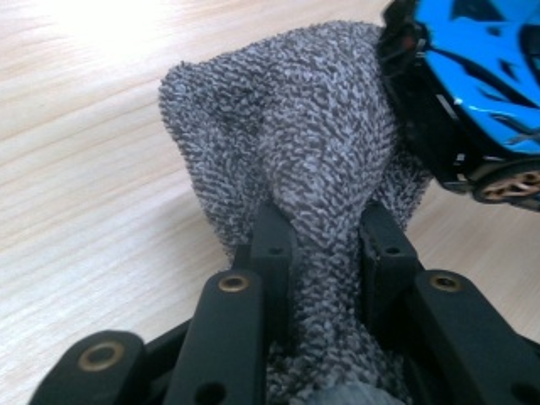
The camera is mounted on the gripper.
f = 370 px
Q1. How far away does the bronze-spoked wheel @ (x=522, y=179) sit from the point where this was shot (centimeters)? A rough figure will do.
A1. 9 cm

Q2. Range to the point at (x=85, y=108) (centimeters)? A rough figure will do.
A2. 18 cm

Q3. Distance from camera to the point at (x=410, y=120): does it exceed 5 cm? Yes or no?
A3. yes

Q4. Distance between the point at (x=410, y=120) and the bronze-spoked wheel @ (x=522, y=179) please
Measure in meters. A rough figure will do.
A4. 0.03 m

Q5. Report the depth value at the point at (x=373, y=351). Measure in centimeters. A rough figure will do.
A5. 8 cm

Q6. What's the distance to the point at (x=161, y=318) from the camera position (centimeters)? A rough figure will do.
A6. 15 cm

